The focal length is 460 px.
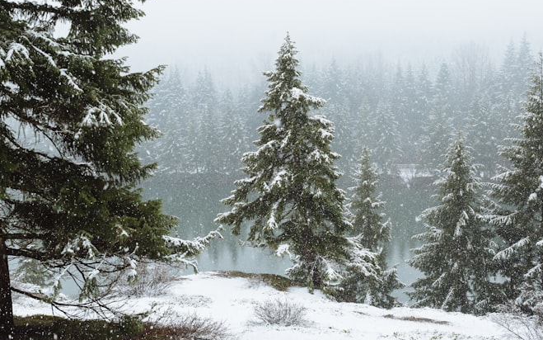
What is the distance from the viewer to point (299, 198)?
2083 cm

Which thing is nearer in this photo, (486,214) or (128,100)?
(128,100)

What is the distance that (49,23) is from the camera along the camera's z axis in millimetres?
8840

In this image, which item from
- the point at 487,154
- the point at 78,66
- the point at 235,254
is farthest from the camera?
the point at 487,154

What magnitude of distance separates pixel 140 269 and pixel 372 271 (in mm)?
10170

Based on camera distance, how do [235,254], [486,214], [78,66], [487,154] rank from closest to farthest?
[78,66] < [486,214] < [235,254] < [487,154]

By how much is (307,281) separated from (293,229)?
301 centimetres

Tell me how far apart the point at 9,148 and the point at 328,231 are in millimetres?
15166

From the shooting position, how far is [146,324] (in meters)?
11.3

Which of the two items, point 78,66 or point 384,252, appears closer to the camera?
point 78,66

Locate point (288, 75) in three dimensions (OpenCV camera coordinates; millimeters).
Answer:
(764, -4239, 20220)

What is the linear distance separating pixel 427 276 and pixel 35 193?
76.9 ft

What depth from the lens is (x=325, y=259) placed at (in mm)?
20535

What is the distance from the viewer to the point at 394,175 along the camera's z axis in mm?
75663

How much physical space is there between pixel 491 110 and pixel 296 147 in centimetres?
6913

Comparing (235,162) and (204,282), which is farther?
(235,162)

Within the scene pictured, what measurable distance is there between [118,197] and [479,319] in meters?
15.4

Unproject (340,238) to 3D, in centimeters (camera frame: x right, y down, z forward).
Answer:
(309, 301, 2088)

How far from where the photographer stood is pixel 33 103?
327 inches

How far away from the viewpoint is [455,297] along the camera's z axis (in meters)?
25.2

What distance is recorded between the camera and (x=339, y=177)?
804 inches

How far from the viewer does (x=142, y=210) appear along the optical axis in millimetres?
8873

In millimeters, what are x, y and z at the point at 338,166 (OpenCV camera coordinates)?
(10898, -717, 75450)
